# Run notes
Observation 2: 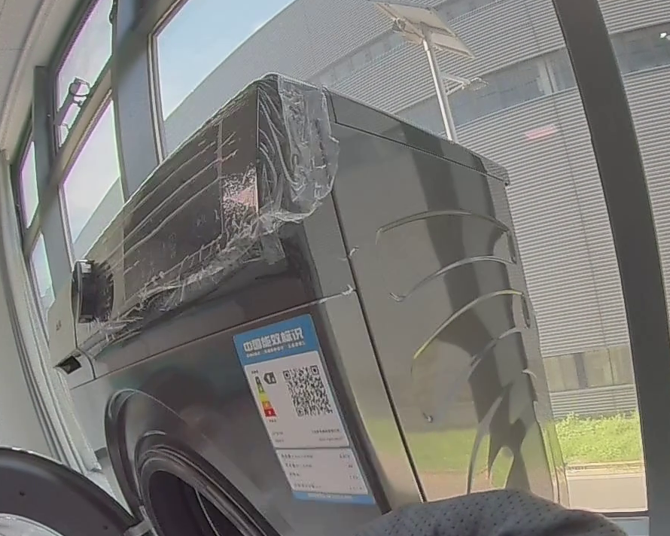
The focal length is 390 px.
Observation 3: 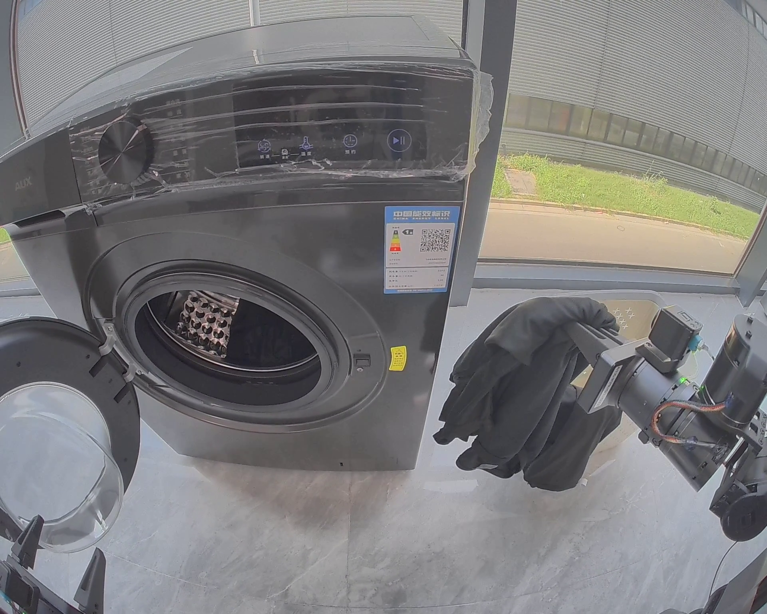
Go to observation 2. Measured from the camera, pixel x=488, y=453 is eleven inches away.
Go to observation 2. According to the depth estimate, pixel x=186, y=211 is ten inches from the camera.
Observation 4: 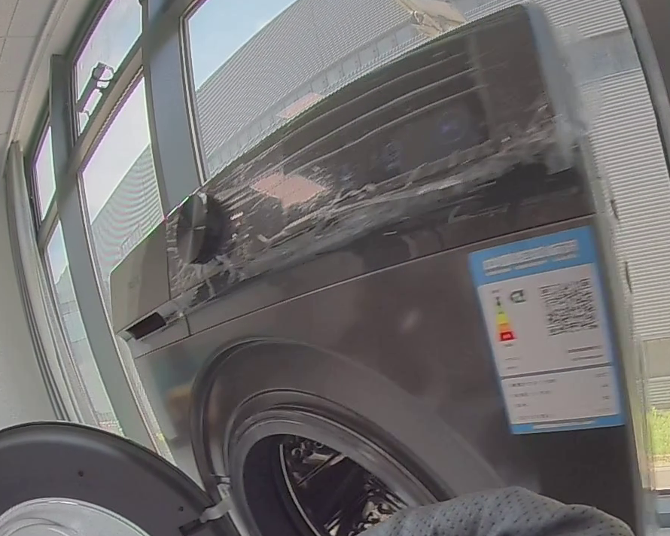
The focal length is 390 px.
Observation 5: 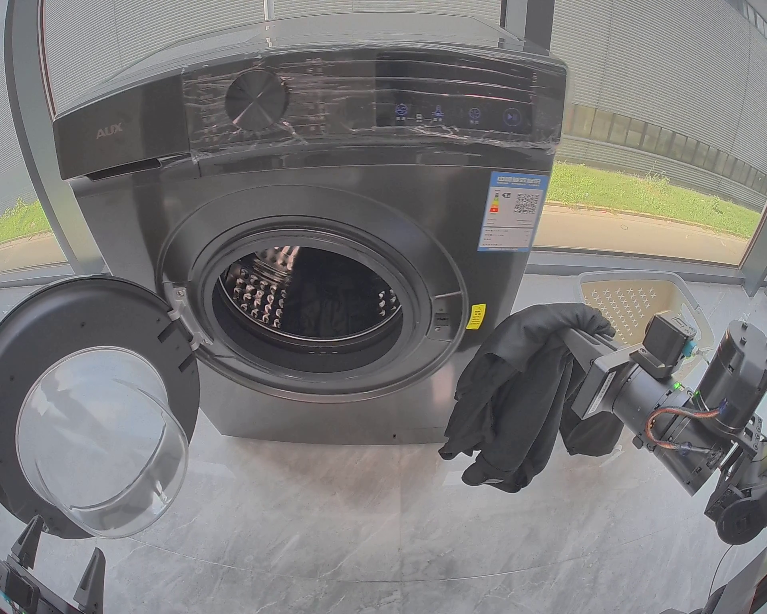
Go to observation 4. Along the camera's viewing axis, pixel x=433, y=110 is eight inches out.
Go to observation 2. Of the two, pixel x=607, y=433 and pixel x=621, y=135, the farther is pixel x=607, y=433.
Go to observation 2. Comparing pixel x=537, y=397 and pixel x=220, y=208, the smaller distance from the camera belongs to pixel x=220, y=208.
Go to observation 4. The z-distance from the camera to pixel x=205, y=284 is fourteen inches.
